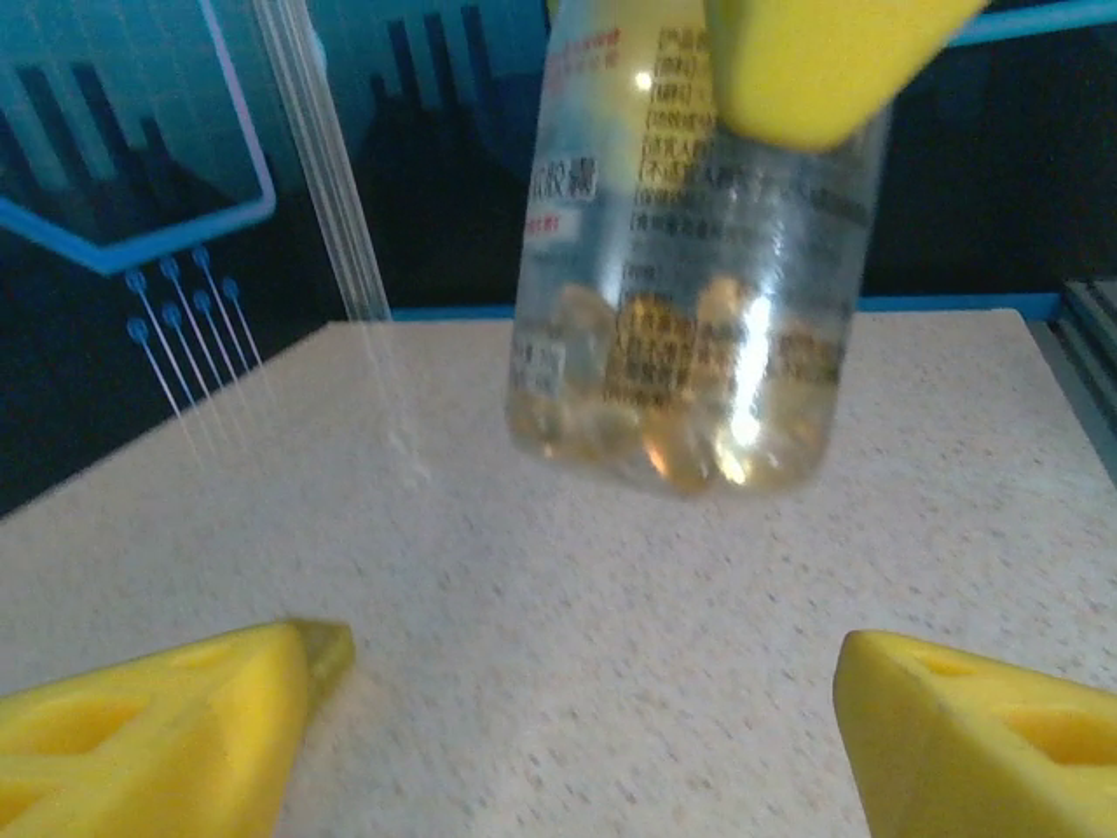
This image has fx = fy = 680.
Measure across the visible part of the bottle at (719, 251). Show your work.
Physical span ≈ 4.7 cm
Edge pixels: (526, 224), (862, 272)
Span in pixels = √((862 - 526)² + (272 - 224)²) = 339 px
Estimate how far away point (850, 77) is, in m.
0.07
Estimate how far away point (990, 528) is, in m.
0.33
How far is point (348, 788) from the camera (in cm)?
25.9
